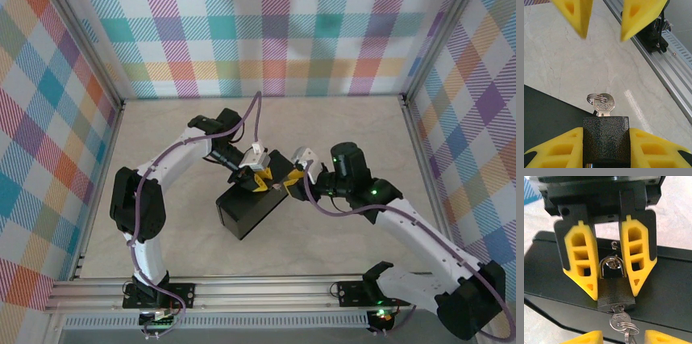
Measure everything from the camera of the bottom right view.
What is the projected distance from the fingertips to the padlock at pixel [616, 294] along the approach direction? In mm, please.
56 millimetres from the fingertips.
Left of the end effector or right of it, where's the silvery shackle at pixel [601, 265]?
Confirmed: left.
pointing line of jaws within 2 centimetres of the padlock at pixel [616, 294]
yes
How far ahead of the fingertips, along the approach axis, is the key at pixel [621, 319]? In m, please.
About 0.043 metres.
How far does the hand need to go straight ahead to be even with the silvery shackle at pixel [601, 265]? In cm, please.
8.6 centimetres ahead.
